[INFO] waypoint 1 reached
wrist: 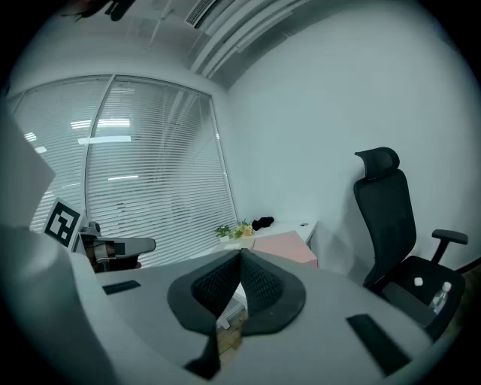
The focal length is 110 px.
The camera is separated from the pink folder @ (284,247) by 17.4 in.
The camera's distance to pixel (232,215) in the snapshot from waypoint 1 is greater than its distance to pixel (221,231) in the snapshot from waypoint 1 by 9.5 in.
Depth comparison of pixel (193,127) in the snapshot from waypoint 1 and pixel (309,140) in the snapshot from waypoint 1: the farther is pixel (193,127) in the snapshot from waypoint 1.
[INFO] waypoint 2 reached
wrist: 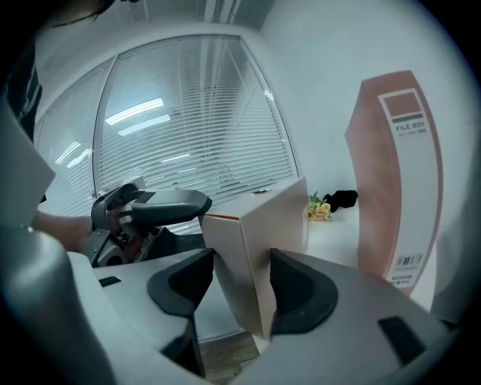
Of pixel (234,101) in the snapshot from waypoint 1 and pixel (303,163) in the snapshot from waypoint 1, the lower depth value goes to pixel (303,163) in the snapshot from waypoint 1.
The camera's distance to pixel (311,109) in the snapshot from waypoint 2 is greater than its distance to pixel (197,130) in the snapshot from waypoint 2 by 4.7 in.
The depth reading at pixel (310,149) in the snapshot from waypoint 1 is 30.9 in.
